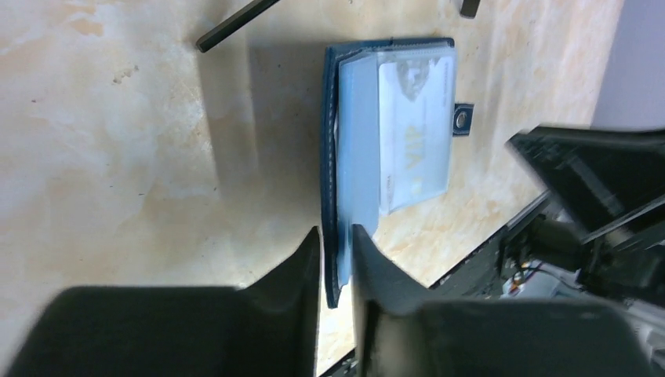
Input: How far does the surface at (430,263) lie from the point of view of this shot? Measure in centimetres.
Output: 30.1 cm.
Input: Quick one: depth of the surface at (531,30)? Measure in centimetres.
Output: 31.3 cm.
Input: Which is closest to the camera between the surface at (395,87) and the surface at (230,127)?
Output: The surface at (230,127).
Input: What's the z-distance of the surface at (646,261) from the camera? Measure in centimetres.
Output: 36.1 cm.
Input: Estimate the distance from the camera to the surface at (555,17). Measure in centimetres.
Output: 34.5 cm.
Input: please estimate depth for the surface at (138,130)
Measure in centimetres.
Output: 11.5 cm.
